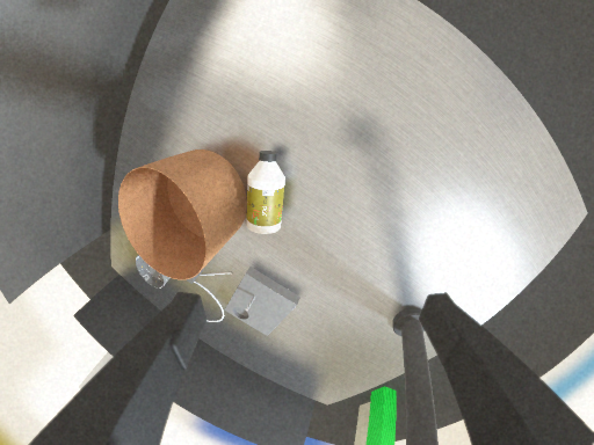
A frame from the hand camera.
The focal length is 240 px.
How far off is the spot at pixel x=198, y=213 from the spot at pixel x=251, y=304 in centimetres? 27.8
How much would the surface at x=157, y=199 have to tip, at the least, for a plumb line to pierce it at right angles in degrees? 89
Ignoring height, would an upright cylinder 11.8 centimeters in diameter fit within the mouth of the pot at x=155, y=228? yes
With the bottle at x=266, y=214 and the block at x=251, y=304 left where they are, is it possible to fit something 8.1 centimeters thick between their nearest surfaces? yes
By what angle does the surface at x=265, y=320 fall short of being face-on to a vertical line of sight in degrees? 0
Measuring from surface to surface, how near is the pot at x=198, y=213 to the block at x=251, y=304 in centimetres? 8.4
